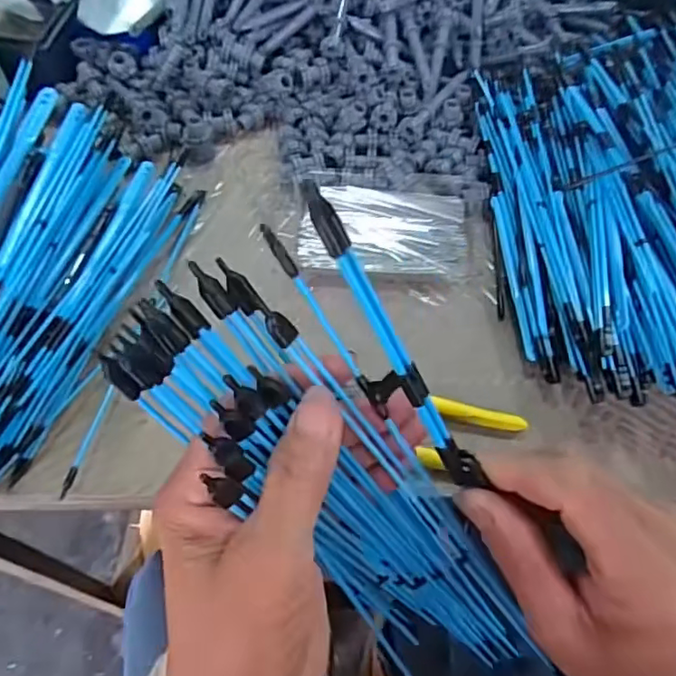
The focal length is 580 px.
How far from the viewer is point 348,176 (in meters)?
0.472

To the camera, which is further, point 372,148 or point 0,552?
point 0,552

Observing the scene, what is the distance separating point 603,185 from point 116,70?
42.7 centimetres

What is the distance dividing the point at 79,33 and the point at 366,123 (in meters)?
0.283

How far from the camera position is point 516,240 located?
429 millimetres

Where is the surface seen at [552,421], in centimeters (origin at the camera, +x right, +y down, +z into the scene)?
(14.1, 5.5, 37.8)

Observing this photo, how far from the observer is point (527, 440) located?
37.1 cm

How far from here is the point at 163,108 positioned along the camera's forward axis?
517mm

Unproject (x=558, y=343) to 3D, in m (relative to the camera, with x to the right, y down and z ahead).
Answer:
(0.149, 0.004, 0.389)

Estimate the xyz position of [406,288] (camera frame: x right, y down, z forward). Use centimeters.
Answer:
(5.2, -3.8, 43.7)

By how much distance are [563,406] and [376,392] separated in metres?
0.227

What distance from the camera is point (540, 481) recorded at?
19.8cm

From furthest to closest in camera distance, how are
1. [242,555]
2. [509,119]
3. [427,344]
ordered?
[509,119]
[427,344]
[242,555]

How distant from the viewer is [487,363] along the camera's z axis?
1.327 feet

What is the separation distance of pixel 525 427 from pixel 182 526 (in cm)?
24.8

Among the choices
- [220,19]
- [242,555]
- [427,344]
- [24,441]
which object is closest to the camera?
[242,555]

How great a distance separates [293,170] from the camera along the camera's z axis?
1.559 feet

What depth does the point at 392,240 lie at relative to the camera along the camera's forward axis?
1.484 ft

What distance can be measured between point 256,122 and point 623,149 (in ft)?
0.988

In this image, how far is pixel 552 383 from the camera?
1.244 ft

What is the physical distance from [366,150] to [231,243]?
0.146m

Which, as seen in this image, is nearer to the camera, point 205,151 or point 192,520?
point 192,520

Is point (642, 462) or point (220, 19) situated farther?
point (220, 19)
